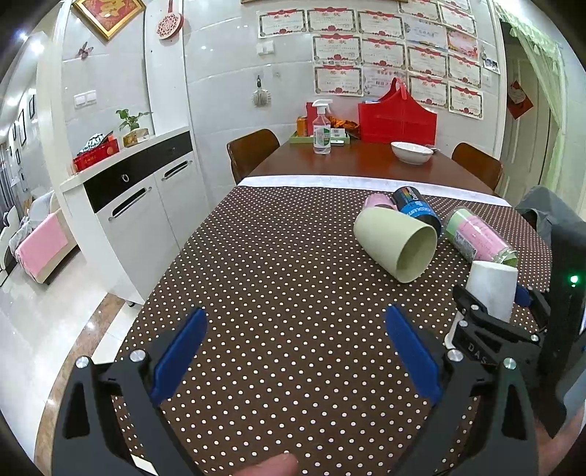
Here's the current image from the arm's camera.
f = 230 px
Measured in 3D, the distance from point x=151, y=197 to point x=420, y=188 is 122.4 cm.
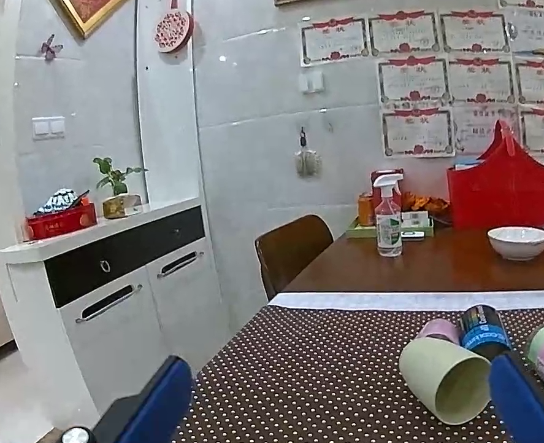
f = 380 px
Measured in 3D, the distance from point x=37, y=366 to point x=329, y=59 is 167.6 cm.
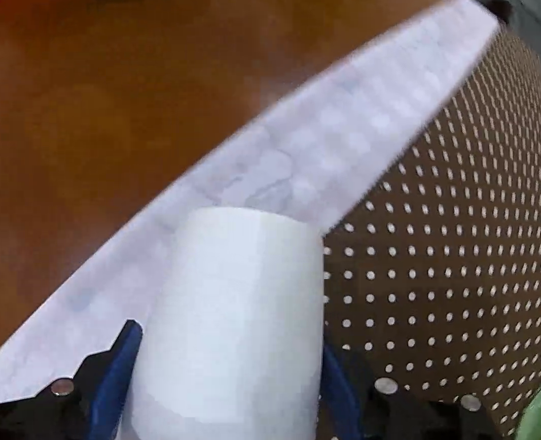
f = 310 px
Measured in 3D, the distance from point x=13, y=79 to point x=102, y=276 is 23.9 cm.
